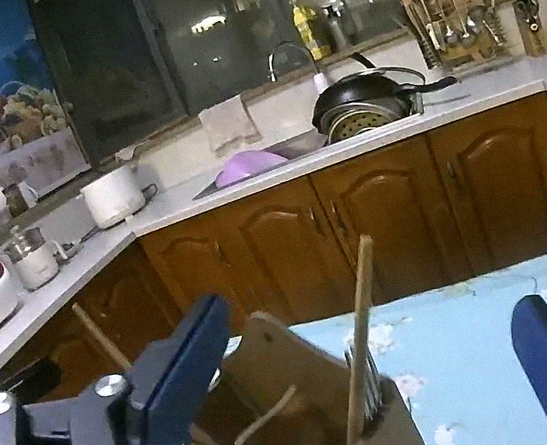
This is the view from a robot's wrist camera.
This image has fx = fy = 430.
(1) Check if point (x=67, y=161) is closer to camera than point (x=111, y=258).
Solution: no
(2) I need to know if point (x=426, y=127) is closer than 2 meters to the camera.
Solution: yes
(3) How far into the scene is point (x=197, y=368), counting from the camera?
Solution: around 0.10 meters
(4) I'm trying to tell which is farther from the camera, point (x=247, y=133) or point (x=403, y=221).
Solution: point (x=247, y=133)
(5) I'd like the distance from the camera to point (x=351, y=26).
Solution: around 1.51 meters
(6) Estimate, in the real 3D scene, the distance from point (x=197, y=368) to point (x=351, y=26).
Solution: around 1.64 meters
